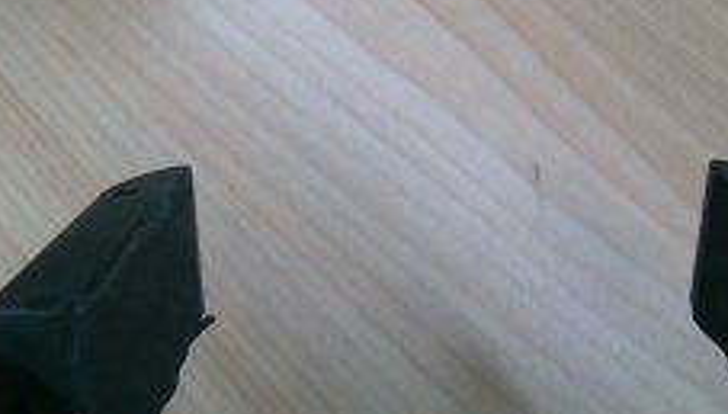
Can you tell how far the counter at (482, 43) is from the camera in millimeters? Number only.
=> 156
From the counter at (482, 43), how far is the surface at (20, 328) in millimeters? Number only.
=> 119
Estimate how far the surface at (537, 296) lies from the surface at (543, 14) in the physical scene. Measure in millimeters. Number only.
=> 68
Tell me the distance from the camera to the surface at (630, 245). Measure in millimeters. Number only.
=> 144
I need the actual distance from the surface at (14, 155) to the surface at (610, 113), not the on-screen one. Measure in millimeters. Number only.
=> 124
